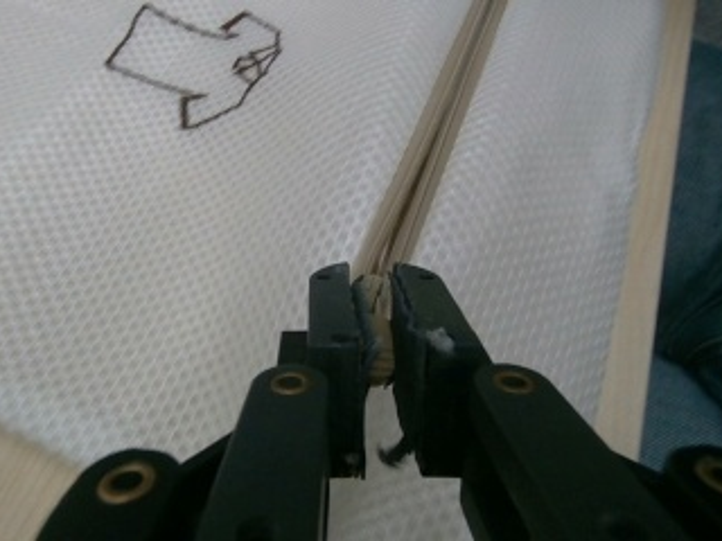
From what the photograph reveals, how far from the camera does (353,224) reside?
169mm

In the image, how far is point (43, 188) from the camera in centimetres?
15.9

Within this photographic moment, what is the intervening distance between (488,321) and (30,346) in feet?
0.457

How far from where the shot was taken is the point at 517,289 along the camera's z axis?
166 millimetres

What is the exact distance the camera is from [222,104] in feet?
0.604

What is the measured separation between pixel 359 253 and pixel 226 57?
0.101 m

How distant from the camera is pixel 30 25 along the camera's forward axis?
18.8 centimetres

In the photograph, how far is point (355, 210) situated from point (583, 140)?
0.313ft

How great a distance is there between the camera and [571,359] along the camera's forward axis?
0.158 metres

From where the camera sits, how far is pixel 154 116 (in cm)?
17.8

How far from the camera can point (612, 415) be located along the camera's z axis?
0.151 meters

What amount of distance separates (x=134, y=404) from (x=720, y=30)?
5.292 ft

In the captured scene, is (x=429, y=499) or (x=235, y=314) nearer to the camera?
(x=429, y=499)

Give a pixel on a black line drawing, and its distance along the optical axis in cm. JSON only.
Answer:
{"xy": [197, 71], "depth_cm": 18.9}

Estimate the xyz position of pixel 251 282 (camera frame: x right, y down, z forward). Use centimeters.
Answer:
(-3.5, 0.4, 15.5)

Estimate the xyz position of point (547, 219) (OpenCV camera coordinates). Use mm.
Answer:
(66, -18, 179)

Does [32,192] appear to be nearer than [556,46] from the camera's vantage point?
Yes

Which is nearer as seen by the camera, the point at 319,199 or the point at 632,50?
the point at 319,199
